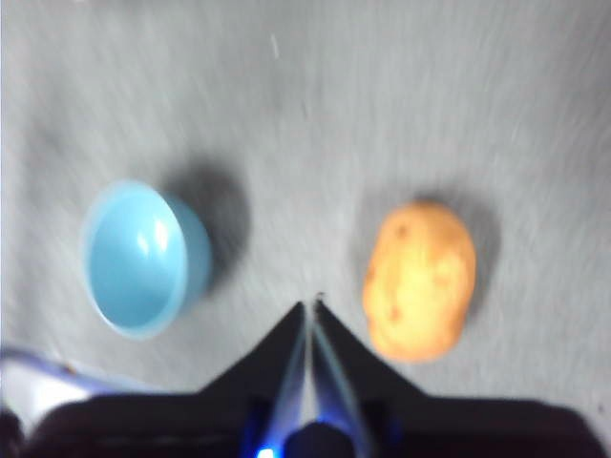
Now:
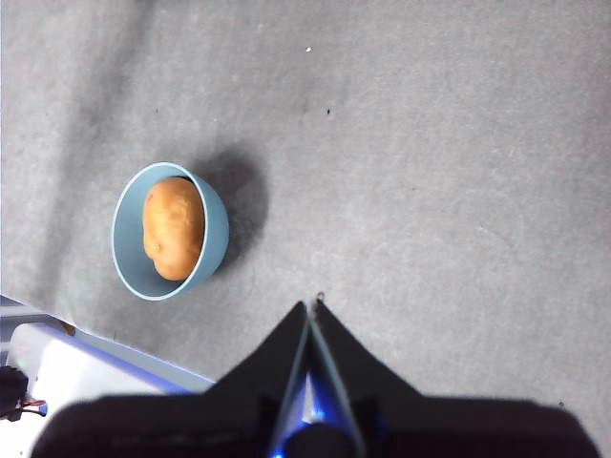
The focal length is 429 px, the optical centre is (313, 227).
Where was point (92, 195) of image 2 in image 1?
[60, 221]
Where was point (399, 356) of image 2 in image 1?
[409, 367]
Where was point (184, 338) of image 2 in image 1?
[176, 366]
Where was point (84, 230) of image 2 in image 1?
[56, 259]
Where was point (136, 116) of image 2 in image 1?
[99, 133]
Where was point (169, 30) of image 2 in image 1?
[124, 36]
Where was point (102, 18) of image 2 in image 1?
[51, 30]
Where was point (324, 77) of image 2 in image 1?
[297, 74]
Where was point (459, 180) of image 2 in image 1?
[455, 174]
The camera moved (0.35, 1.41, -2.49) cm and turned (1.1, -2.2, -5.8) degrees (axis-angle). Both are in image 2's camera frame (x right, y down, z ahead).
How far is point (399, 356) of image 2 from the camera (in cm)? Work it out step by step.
Match in image 1: (409, 367)
Lens distortion: small
Corrected for the turn = (409, 367) rotated by (-1.1, 2.2, 5.8) degrees = (412, 387)
Parallax in y = 387 - 356 = 31 px
Pixels from centre = 387 - 227 = 160 px
Depth = (focal length * move down - pixels from centre * move ahead) / parallax = (429 * 1.41 - 160 * (-2.49)) / 31 = (604.89 - (-398.4)) / 31 = 1003.29 / 31 = 32.4 cm
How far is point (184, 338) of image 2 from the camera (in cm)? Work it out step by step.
Match in image 1: (176, 366)
Lens distortion: small
Corrected for the turn = (176, 366) rotated by (-1.1, 2.2, 5.8) degrees = (180, 360)
Parallax in y = 360 - 338 = 22 px
Pixels from centre = 360 - 227 = 133 px
Depth = (focal length * move down - pixels from centre * move ahead) / parallax = (429 * 1.41 - 133 * (-2.49)) / 22 = (604.89 - (-331.17)) / 22 = 936.06 / 22 = 42.5 cm
